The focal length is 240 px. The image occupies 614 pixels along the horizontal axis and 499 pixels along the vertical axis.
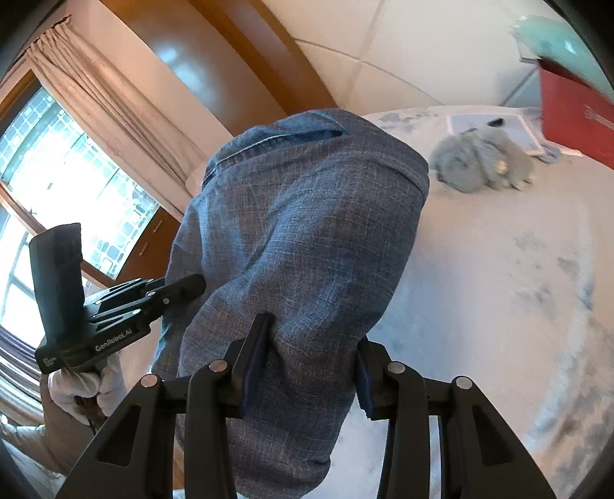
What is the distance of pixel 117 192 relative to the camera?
54.30 inches

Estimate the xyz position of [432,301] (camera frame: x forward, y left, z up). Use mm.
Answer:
(256, -153, -51)

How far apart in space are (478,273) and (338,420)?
253 millimetres

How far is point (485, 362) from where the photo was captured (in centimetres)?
18.2

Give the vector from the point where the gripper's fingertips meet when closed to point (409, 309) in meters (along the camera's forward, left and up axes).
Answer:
(0.138, -0.126, -0.025)

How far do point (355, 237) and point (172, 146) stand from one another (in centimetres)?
162.3

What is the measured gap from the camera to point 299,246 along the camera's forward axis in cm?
10.8

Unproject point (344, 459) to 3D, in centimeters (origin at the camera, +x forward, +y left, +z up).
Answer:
(19.7, -4.3, -22.9)

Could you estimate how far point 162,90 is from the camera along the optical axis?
38.14 inches

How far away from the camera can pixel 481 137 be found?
31.0cm

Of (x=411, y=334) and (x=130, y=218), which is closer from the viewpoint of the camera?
(x=411, y=334)

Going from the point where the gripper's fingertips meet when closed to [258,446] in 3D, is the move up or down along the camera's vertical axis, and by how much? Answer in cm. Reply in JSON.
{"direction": "down", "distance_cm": 5.4}

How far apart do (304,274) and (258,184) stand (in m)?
0.081

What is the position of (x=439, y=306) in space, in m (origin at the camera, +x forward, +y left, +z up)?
(0.247, -0.160, -0.056)

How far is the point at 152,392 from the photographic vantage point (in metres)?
0.057

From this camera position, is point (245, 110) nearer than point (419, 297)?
No

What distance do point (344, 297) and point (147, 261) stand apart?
72.75 inches

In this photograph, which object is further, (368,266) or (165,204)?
(165,204)

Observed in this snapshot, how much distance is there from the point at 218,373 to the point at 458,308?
0.265 m

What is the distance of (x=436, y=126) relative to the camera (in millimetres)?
420

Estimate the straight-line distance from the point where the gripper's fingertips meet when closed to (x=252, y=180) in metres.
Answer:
0.103

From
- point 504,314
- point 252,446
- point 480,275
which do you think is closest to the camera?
point 252,446

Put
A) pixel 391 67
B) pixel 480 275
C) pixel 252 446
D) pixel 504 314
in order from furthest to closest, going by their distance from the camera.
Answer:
pixel 391 67 > pixel 480 275 > pixel 504 314 > pixel 252 446

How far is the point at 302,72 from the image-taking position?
0.532 meters

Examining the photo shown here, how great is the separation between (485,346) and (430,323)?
76mm

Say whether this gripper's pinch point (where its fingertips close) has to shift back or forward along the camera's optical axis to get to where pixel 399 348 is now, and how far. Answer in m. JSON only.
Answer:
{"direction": "forward", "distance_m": 0.119}

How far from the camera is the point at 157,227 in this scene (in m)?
1.505
